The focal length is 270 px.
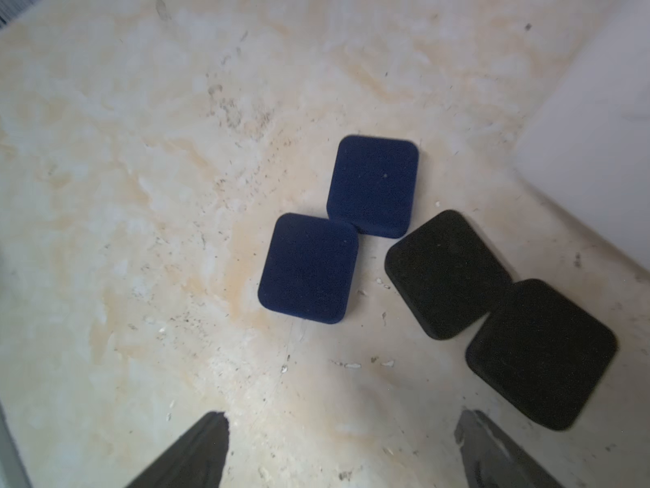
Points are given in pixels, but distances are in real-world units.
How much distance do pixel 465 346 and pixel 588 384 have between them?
5.5cm

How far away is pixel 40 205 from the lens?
24.0cm

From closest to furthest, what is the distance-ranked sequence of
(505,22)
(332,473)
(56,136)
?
(332,473) < (505,22) < (56,136)

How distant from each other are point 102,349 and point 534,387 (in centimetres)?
26.3

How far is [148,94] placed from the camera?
0.842ft

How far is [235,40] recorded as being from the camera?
10.16 inches

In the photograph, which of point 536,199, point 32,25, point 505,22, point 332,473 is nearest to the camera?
point 332,473

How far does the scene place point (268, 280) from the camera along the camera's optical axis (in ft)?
0.541

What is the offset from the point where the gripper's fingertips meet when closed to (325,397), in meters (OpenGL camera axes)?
(-0.007, -0.030, -0.066)

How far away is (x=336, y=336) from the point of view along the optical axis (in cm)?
16.7

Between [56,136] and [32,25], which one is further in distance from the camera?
[32,25]

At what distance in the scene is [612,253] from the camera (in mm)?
153

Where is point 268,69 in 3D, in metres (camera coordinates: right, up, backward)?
(-0.047, 0.136, -0.242)

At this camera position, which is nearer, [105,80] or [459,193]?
[459,193]

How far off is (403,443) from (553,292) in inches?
4.37

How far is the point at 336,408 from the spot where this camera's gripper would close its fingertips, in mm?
72

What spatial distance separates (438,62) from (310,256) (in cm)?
17.7

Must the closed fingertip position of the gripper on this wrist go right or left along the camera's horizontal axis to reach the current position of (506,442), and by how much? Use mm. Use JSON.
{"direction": "right", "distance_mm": 43}

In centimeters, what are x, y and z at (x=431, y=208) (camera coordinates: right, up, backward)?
(7.2, 2.2, -18.2)

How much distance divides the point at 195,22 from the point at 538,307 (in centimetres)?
35.0

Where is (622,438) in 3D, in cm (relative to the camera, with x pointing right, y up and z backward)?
(15.6, -9.5, -12.7)

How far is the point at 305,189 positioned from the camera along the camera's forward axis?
0.203m

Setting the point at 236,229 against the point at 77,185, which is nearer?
the point at 236,229

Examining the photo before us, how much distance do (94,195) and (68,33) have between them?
18.2 centimetres

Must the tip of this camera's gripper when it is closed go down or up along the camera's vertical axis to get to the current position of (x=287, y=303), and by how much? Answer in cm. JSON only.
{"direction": "up", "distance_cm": 2.3}

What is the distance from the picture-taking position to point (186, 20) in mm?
276

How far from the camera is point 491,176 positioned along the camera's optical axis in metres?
0.181
